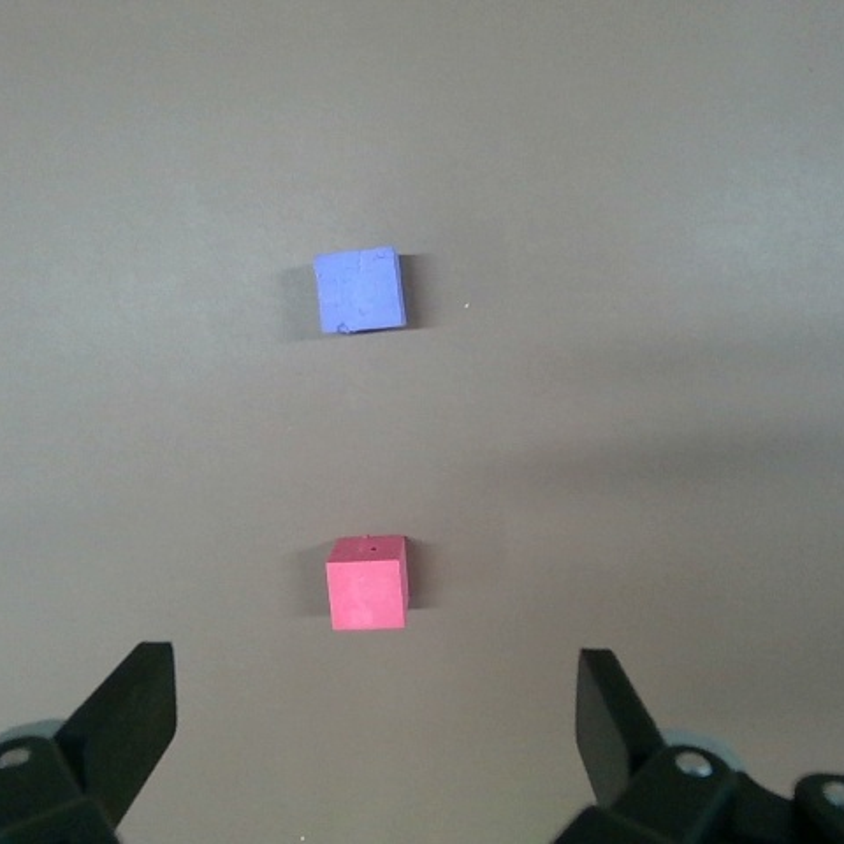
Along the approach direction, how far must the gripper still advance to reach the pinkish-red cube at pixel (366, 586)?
The pinkish-red cube at pixel (366, 586) lies ahead of the gripper tips, along the gripper axis, by 380 mm.
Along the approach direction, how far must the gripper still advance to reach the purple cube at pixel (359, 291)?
The purple cube at pixel (359, 291) lies ahead of the gripper tips, along the gripper axis, by 362 mm.
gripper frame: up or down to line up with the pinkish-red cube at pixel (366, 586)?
In the gripper's frame, pointing straight at the pinkish-red cube at pixel (366, 586) requires the gripper to move down.
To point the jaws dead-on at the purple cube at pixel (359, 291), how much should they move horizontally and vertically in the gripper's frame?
Lining up the fingers on the purple cube at pixel (359, 291) means moving them 36 mm to the left and 135 mm up.
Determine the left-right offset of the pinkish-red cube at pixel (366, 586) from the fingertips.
In the left-right direction, the pinkish-red cube at pixel (366, 586) is displaced from the claw by 34 mm to the left.
